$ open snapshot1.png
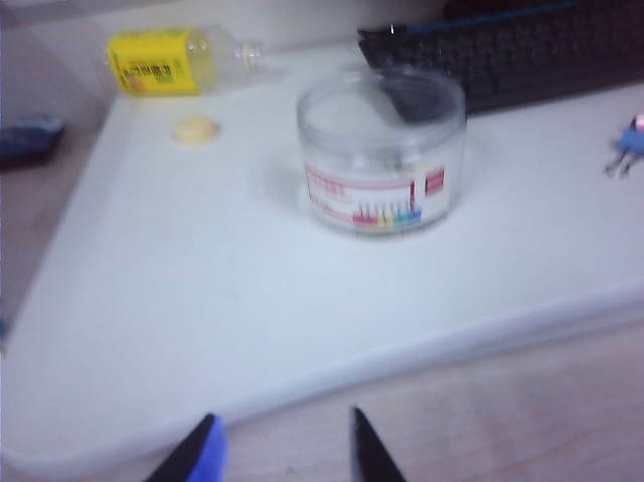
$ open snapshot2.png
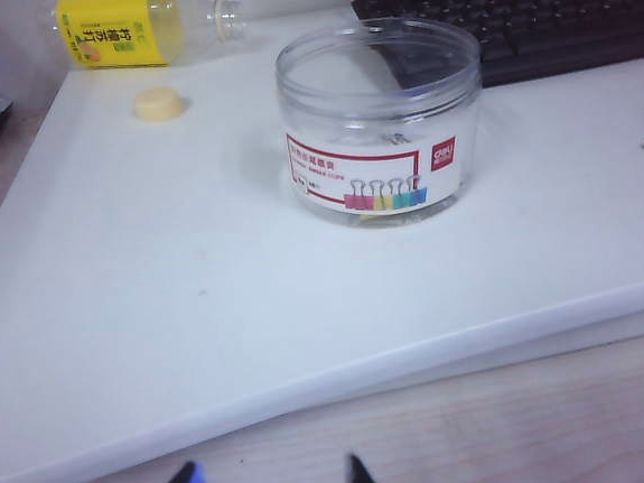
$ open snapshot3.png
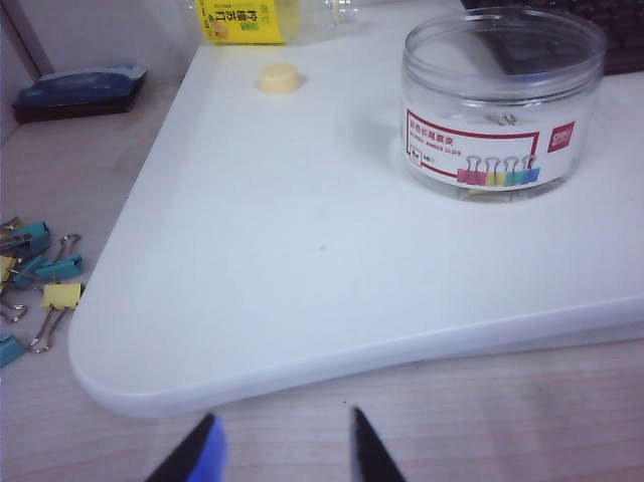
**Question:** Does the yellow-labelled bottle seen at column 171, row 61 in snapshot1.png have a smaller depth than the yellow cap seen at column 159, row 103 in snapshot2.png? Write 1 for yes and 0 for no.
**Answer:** 0

